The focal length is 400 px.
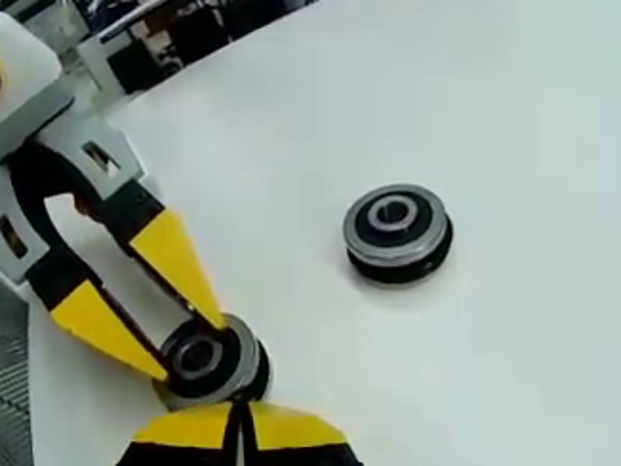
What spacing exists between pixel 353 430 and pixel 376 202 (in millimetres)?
87

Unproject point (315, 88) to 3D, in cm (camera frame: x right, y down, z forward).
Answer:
(0.7, -11.7, 31.6)

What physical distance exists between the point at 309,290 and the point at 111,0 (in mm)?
3853

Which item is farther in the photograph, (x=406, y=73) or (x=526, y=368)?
(x=406, y=73)

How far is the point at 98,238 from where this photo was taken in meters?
0.253

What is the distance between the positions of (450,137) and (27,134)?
0.210 meters

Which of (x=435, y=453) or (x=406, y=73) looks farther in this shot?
(x=406, y=73)

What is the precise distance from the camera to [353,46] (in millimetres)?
365

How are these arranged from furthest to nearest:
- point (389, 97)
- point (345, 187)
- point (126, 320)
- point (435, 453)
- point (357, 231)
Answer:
point (389, 97) → point (345, 187) → point (357, 231) → point (126, 320) → point (435, 453)

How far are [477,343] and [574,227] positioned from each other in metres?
0.068

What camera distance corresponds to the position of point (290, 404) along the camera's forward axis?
0.132 meters

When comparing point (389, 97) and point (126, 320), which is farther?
point (389, 97)

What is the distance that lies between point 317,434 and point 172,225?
3.60 inches

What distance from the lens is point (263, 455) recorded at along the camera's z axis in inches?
3.05

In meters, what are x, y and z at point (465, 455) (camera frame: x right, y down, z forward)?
(0.049, 0.066, 0.102)

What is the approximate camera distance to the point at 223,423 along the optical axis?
9.1 cm

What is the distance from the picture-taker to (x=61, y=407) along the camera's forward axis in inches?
6.00

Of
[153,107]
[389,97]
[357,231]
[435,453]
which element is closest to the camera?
[435,453]

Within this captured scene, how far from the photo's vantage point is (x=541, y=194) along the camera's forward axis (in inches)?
6.40

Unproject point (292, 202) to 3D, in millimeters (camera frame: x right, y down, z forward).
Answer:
(-10, -16, 216)

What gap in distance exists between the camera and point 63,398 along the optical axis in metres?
0.156

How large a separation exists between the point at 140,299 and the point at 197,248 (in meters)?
0.042

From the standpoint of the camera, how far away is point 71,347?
18.2cm
